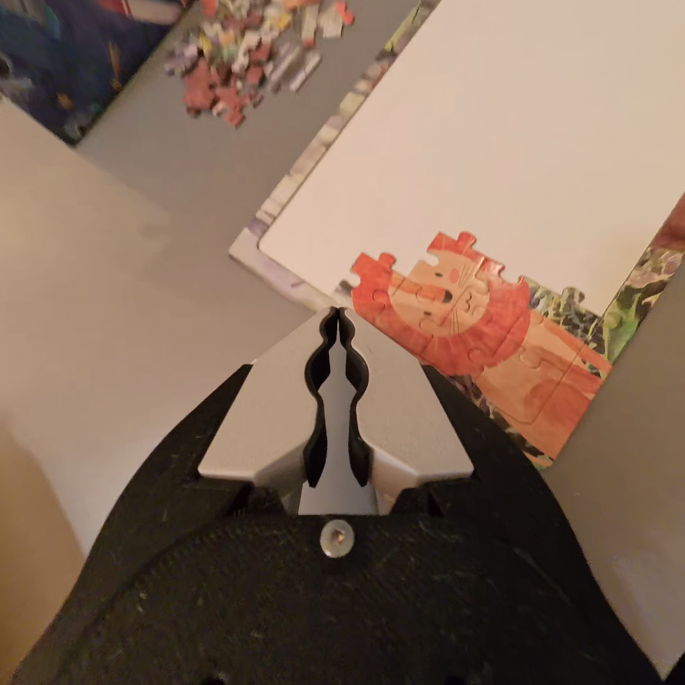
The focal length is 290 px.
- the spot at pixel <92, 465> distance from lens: 6.9 in
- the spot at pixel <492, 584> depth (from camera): 1.8 in
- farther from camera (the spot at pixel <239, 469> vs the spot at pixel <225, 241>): the spot at pixel <225, 241>
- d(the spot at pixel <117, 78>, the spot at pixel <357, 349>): 12.1 in
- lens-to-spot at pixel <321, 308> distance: 6.8 in
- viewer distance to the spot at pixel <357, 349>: 4.1 in
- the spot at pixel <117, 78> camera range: 9.0 in
